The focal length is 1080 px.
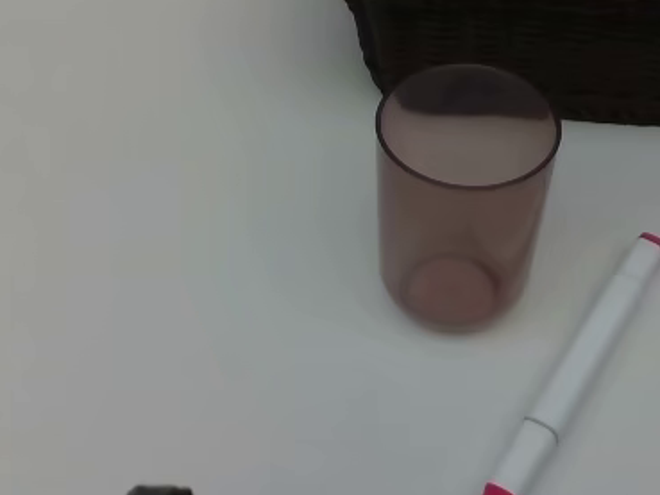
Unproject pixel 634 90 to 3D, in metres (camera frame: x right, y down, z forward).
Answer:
(0.146, -0.076, 0.512)

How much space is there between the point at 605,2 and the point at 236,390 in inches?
8.91

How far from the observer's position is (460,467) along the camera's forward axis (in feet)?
1.360

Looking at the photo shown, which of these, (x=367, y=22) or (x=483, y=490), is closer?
(x=483, y=490)

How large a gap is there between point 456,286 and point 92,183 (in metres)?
0.187

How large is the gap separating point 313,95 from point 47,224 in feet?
0.477

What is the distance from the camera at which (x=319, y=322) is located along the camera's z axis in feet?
1.511

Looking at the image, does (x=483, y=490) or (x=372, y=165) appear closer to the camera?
(x=483, y=490)

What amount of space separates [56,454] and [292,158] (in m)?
0.179

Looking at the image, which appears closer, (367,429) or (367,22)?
(367,429)

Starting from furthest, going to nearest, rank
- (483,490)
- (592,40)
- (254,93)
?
(254,93)
(592,40)
(483,490)

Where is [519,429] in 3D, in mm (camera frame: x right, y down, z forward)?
(73, 70, 413)

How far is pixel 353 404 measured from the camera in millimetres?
434

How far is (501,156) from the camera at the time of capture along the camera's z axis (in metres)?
0.415

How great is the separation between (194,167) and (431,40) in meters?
0.127

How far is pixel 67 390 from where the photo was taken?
0.441 m

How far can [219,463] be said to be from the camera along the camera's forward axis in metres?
0.419

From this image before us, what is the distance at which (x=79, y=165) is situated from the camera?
0.522 m

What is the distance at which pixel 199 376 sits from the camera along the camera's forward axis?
1.458 ft

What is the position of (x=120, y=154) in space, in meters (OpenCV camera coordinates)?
(-0.099, -0.044, 0.527)

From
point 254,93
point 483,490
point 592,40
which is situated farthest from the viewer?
point 254,93

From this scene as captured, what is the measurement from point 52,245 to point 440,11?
0.654 feet

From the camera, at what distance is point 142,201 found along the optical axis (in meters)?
0.507
